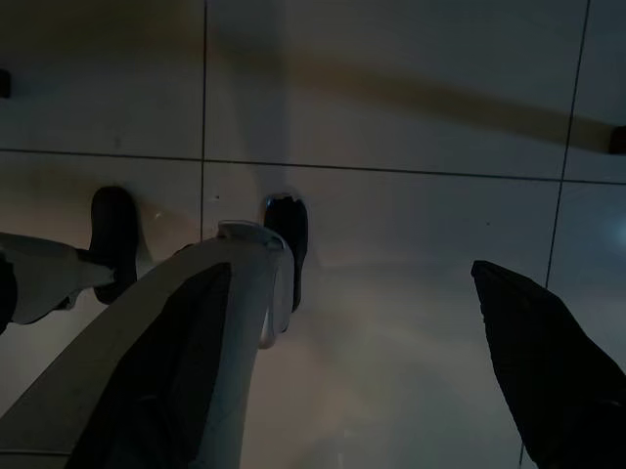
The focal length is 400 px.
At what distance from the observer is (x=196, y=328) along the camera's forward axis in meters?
0.084

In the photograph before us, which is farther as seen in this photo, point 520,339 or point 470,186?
point 470,186

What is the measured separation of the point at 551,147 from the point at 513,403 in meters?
0.616

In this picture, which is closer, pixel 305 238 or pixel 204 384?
pixel 204 384

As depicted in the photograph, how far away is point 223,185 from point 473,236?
392 millimetres

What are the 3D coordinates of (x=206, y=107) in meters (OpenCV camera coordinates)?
(-0.162, -0.188, 0.602)

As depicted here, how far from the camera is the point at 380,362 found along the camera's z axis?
24.43 inches

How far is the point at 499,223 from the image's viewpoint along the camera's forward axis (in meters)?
0.600

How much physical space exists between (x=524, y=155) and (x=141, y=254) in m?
0.612

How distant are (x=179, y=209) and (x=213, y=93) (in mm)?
186

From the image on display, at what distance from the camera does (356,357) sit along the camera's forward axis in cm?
62.1

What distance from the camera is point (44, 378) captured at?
5.13 inches

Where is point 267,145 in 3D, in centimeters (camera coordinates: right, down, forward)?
(-6.9, -13.1, 60.1)

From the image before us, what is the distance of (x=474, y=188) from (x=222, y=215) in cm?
38.8

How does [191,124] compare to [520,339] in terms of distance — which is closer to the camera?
[520,339]

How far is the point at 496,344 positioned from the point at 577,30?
0.671 m

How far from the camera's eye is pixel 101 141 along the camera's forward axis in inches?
24.08

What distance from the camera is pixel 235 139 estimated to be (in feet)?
1.977

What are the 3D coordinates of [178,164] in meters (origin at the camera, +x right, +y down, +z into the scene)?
(-0.208, -0.102, 0.608)

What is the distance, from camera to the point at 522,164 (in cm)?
59.5

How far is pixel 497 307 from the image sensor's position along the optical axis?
0.099m
